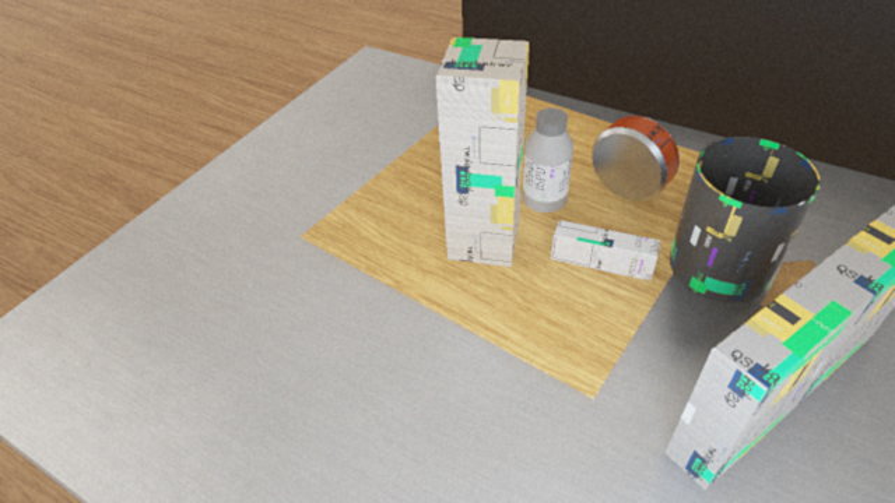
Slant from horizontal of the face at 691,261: 89°
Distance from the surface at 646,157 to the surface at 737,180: 8.5 centimeters
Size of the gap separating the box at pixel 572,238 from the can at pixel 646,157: 7.1 centimeters
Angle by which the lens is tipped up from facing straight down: 44°
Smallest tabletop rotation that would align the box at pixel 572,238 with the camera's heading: 67°
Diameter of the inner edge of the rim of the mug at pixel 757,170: 9.1 centimeters
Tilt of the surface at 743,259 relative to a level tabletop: 89°
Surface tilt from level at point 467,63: 0°
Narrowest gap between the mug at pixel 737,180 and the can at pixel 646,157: 1.9 centimeters
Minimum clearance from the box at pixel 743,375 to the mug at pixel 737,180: 4.6 centimeters
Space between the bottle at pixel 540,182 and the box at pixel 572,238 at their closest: 4.6 centimeters
